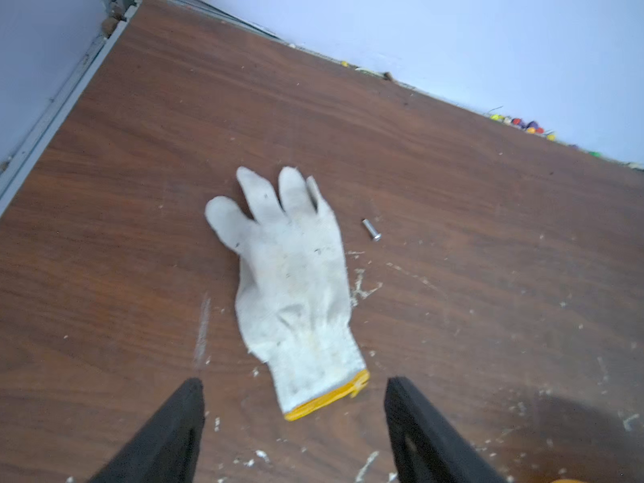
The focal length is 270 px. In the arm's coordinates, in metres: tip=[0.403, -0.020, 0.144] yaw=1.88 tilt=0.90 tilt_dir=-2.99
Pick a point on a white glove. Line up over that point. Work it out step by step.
White glove: at (291, 284)
Spot straight below the gripper: (258, 376)
Gap right in the image ≈ 0.024 m
Gap up in the image ≈ 0.068 m
Image right, in the arm's axes = (cos(yaw), sin(yaw)) = (cos(1.88), sin(1.88)) = (-0.304, 0.953)
Image up, in the arm's axes = (-sin(yaw), cos(yaw)) = (-0.953, -0.304)
Move = gap right * image right + gap up * image up = 0.024 * (-0.304, 0.953) + 0.068 * (-0.953, -0.304) = (-0.072, 0.002) m
New position = tip + move = (0.403, -0.020) + (-0.072, 0.002) = (0.331, -0.018) m
Distance to move = sqrt((-0.072)^2 + 0.002^2) = 0.072 m
Lined up before the move (within 0.02 m)? 0.072 >= 0.02, so no
